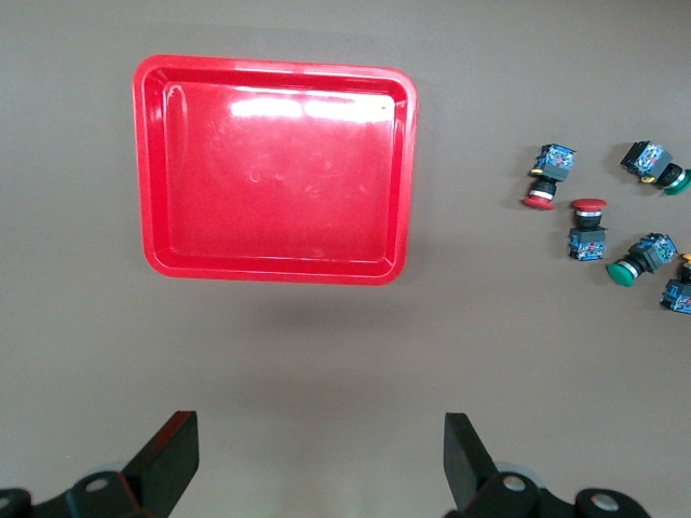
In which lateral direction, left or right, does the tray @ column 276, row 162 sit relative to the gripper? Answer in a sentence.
With respect to the fingers, the tray is located on the left.
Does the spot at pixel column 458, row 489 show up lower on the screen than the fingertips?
Yes.
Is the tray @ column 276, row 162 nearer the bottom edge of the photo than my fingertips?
No.
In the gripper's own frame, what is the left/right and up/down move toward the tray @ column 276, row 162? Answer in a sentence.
Aligning the claw with the tray @ column 276, row 162 in the end effector's frame takes 8.1 centimetres to the left and 15.8 centimetres up.
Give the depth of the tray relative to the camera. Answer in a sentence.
The tray lies at roughly 53.0 centimetres from the camera.
